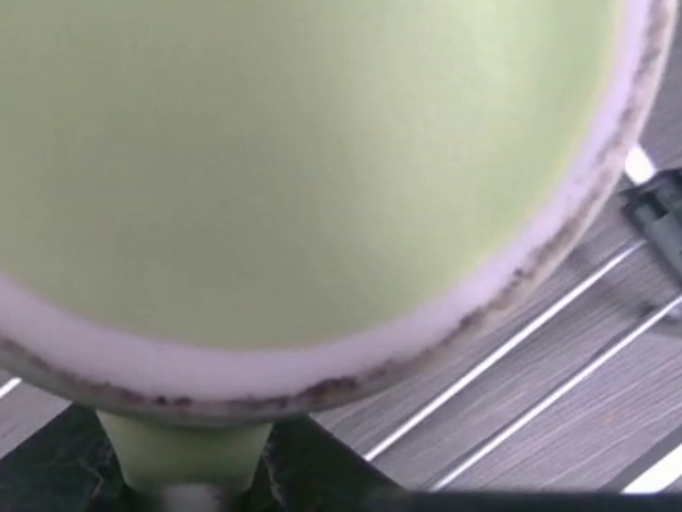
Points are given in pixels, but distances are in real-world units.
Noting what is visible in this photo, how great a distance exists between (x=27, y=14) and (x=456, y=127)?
3.8 centimetres

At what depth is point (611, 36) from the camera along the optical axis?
77mm

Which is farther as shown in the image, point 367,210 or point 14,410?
point 14,410

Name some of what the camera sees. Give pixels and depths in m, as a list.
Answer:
- glossy lime green mug [229, 50]: 0.069 m

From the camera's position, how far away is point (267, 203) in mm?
71

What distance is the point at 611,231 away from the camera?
0.339m

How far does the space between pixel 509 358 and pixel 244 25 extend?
11.00 inches

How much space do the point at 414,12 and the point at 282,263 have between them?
0.080ft

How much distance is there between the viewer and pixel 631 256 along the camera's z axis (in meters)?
0.340

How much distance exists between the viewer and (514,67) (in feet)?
0.245

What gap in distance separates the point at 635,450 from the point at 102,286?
1.031 feet

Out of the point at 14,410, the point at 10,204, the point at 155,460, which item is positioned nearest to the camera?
the point at 10,204

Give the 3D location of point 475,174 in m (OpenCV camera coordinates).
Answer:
(0.011, -0.007, 0.075)

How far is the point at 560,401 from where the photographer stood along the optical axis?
33.5 cm

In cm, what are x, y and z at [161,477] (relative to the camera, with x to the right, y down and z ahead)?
(-2.0, 2.5, 8.9)

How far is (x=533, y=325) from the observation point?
1.095 feet

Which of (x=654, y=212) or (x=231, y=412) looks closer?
(x=231, y=412)

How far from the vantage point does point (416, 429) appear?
327 millimetres
